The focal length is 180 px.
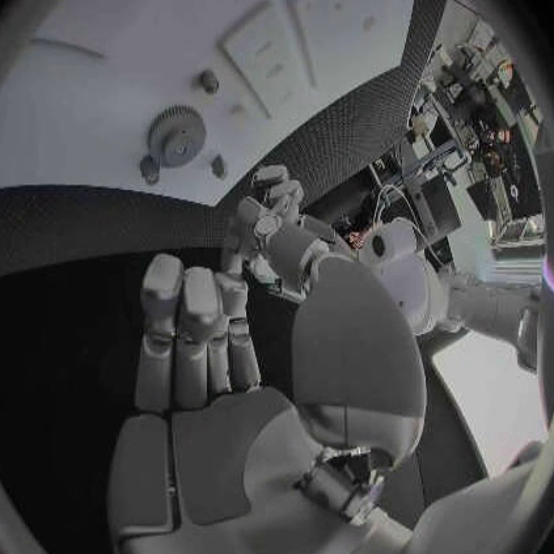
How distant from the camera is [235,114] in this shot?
0.17 m

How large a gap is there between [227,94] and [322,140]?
0.743ft

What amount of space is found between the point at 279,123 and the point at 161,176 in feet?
0.55

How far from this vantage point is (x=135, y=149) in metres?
0.12

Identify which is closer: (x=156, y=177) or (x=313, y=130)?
(x=156, y=177)

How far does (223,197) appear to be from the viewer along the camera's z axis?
31.2 cm

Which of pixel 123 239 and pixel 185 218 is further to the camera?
pixel 185 218

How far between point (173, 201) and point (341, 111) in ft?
0.98

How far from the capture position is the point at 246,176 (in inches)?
11.52

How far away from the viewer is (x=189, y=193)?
0.24m

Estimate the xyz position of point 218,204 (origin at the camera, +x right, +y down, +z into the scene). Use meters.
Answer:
(-0.115, -0.115, 0.326)

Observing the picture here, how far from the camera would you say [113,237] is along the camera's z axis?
0.20 metres

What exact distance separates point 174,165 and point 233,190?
0.529ft

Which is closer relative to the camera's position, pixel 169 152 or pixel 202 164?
pixel 169 152

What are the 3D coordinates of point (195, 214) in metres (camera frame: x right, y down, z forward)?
(-0.153, -0.098, 0.306)

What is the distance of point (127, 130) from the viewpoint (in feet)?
0.34

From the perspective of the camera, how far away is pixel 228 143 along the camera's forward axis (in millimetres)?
201
